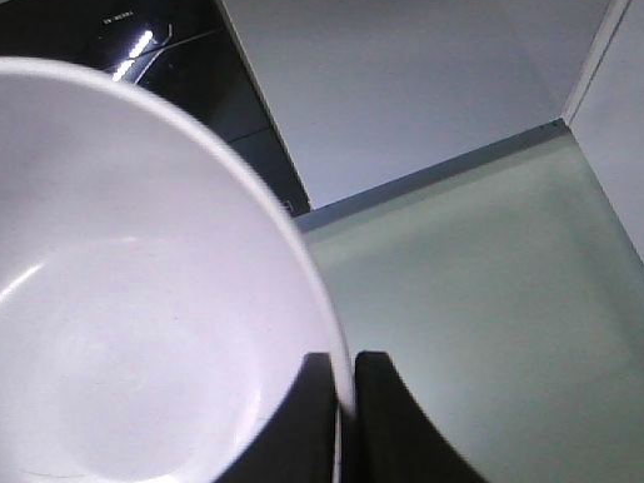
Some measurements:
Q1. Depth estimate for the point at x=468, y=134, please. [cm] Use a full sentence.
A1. The estimated depth of the point at x=468, y=134 from the camera is 101.4 cm.

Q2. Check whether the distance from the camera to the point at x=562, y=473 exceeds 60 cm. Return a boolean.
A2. true

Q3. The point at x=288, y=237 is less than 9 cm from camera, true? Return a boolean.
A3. false

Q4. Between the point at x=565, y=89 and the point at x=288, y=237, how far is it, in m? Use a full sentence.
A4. distance from the point at x=288, y=237 to the point at x=565, y=89 is roughly 0.989 m

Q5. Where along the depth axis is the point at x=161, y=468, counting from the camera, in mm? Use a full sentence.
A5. Measured from the camera, the point at x=161, y=468 is 163 mm away.

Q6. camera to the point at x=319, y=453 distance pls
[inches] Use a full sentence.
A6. The distance from the camera to the point at x=319, y=453 is 3.2 in.

